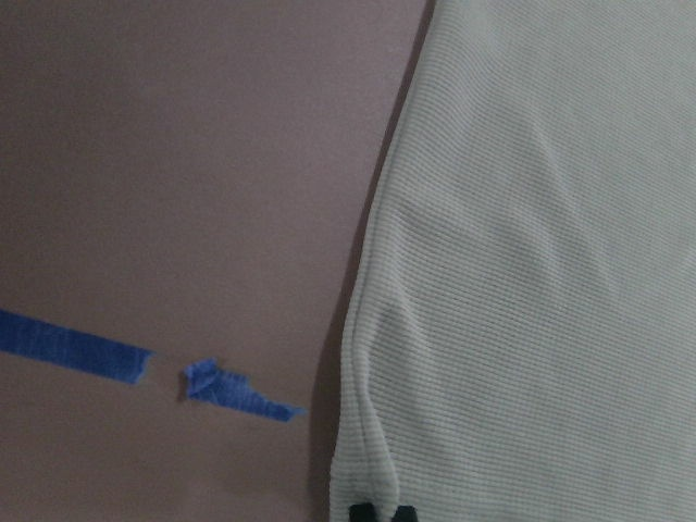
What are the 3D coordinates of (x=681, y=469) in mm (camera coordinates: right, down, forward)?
(145, 89, 219)

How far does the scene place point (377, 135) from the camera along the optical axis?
0.588 ft

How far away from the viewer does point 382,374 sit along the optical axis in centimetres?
16.9

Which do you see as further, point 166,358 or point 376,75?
point 376,75

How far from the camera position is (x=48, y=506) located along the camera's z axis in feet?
0.44

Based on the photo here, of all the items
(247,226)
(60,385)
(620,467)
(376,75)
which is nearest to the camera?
(60,385)

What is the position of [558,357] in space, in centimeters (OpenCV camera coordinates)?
(8.2, 3.7, 19.9)

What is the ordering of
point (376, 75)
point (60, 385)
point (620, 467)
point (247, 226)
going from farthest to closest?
point (620, 467) > point (376, 75) > point (247, 226) > point (60, 385)

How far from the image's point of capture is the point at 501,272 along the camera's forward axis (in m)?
0.19

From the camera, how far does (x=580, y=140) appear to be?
214 mm

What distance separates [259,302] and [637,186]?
0.577 feet

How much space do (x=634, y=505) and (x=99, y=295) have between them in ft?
0.71

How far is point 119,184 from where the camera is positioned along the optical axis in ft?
0.48

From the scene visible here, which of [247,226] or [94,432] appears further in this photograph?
[247,226]

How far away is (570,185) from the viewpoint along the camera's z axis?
21.0 cm

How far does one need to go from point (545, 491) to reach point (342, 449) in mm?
86

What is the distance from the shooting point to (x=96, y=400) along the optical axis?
5.48 inches

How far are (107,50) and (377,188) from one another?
9.3 cm

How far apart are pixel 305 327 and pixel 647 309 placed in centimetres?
15.5

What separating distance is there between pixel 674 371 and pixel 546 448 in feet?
0.26

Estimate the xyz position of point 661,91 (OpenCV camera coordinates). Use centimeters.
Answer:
(14.7, -8.1, 23.6)

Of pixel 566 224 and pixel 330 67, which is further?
pixel 566 224

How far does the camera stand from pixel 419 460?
171mm
